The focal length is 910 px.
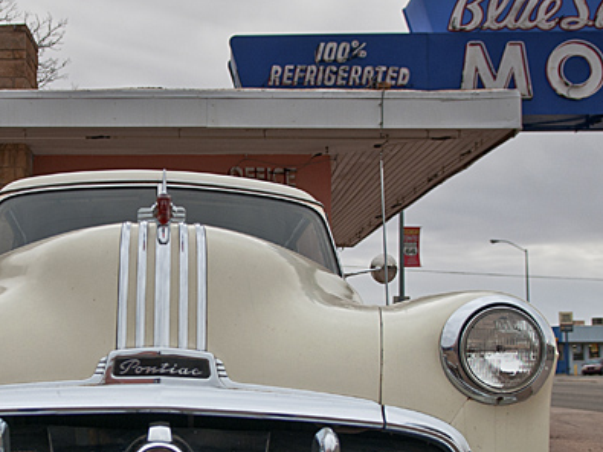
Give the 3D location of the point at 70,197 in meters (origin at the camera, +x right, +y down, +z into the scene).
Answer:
(-0.91, -0.11, 3.49)

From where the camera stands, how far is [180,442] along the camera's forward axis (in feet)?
6.87

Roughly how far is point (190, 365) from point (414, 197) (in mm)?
7964

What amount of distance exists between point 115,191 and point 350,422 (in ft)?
5.60

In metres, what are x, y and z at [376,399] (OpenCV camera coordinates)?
(0.20, 0.47, 2.48)

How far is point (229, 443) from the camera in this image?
2234 mm

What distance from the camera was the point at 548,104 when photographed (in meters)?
9.60

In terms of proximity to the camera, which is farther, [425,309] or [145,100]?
[145,100]

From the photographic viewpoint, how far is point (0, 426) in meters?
1.84

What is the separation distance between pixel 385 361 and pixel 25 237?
160cm

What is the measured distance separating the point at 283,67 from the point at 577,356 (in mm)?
76873

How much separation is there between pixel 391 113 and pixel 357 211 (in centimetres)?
386

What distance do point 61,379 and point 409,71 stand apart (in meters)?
7.57

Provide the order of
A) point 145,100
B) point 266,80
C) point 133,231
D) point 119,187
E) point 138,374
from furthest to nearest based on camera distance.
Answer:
point 266,80 > point 145,100 > point 119,187 > point 133,231 > point 138,374

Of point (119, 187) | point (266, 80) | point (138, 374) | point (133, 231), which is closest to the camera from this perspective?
point (138, 374)

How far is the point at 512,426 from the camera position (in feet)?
8.32

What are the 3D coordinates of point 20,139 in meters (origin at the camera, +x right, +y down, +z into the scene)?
(-2.16, -0.67, 6.79)

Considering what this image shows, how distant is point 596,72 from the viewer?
960cm

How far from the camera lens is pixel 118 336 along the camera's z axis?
2507mm

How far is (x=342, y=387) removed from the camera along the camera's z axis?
8.20ft

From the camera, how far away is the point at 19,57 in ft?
25.0

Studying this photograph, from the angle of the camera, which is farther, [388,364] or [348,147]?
[348,147]

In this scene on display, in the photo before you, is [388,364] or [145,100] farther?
[145,100]
